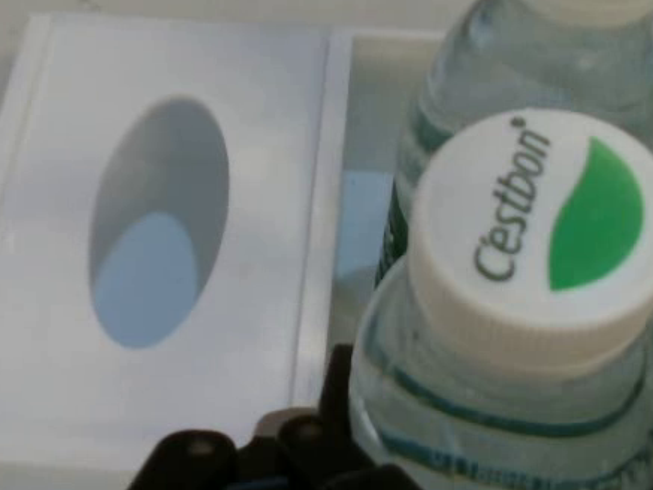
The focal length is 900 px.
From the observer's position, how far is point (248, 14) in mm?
408

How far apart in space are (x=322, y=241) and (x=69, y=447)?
0.087 metres

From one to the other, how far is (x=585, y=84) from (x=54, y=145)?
164mm

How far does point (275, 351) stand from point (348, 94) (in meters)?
0.115

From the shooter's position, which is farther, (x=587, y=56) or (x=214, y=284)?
(x=214, y=284)

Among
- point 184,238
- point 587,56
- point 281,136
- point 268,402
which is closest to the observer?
point 587,56

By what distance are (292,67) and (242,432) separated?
0.408ft

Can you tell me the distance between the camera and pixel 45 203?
0.873 feet

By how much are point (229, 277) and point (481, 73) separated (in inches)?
3.80

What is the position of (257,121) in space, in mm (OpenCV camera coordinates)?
(-22, -39, 283)

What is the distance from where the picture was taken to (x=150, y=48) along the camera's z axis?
0.298 meters

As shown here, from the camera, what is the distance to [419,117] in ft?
0.710

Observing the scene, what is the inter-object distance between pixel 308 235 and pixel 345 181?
0.099m

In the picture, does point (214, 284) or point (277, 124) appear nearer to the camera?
point (214, 284)

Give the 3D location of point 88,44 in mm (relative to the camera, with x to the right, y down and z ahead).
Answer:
(-79, -67, 299)

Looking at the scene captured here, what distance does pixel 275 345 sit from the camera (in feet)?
0.791

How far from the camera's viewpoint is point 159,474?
126 millimetres

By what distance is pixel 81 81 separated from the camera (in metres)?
0.291

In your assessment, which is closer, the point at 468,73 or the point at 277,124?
the point at 468,73

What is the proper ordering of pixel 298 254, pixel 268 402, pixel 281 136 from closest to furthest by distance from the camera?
pixel 268 402 < pixel 298 254 < pixel 281 136

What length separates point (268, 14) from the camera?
40.9cm

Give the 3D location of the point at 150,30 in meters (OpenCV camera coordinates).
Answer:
(-0.059, -0.072, 0.302)

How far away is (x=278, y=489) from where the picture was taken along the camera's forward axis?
0.133 meters
